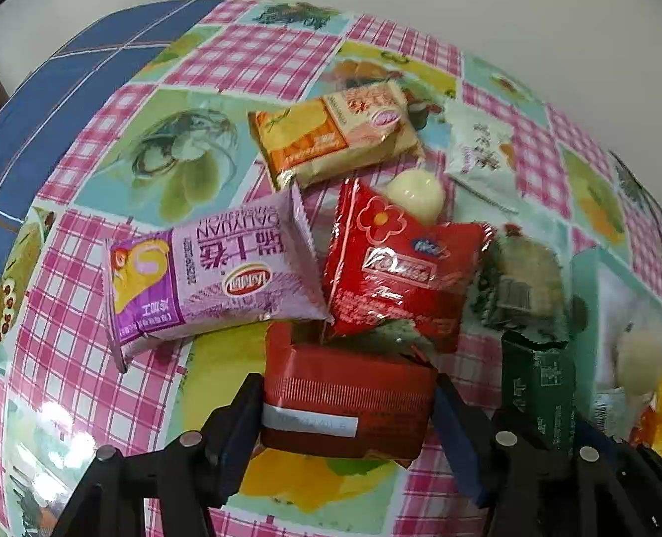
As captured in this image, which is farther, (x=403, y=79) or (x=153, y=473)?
(x=403, y=79)

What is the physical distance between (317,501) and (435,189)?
0.535ft

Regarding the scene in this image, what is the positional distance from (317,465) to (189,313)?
89 mm

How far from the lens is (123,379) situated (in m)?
0.120

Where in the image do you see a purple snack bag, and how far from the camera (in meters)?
(207, 278), 0.111 meters

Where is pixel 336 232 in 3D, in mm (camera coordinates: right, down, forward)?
(2, -16, 135)

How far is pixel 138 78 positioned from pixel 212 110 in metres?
0.111

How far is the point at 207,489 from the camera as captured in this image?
57 mm

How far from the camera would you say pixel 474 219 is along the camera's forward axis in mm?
188

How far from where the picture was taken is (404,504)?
0.383 ft

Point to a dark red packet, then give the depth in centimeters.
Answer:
[347,397], 9.9 centimeters

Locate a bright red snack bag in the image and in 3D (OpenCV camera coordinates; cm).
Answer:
(396, 273), at (2.5, 0.2, 11.7)

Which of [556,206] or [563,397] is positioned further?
[556,206]

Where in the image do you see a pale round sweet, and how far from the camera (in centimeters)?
(416, 191), 14.1 centimeters

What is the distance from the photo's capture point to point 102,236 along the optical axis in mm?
143

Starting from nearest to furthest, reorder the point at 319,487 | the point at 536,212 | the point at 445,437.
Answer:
1. the point at 445,437
2. the point at 319,487
3. the point at 536,212

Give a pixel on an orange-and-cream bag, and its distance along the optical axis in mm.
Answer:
(337, 134), 158 mm

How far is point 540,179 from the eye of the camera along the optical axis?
21.6 cm

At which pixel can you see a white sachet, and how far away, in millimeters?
[483, 151], 184 millimeters

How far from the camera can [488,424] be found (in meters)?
0.075

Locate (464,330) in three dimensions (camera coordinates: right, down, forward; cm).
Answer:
(7.5, 3.4, 15.8)

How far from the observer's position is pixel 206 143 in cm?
17.7

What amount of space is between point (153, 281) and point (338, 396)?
0.084 metres
